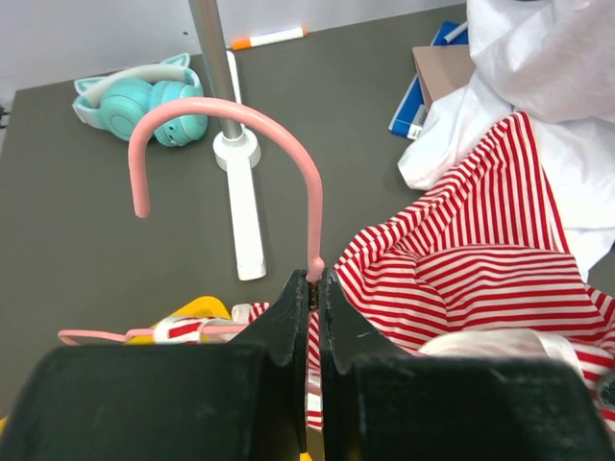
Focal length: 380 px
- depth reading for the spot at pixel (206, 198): 0.472 meters.
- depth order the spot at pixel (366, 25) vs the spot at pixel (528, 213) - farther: The spot at pixel (366, 25).
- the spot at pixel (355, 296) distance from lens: 0.366 meters.
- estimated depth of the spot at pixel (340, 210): 0.453 meters.
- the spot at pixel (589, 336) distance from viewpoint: 0.300 meters.
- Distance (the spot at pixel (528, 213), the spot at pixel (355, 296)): 0.205 meters.
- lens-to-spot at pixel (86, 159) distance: 0.516 meters.
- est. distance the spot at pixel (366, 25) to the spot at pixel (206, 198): 0.398 meters.
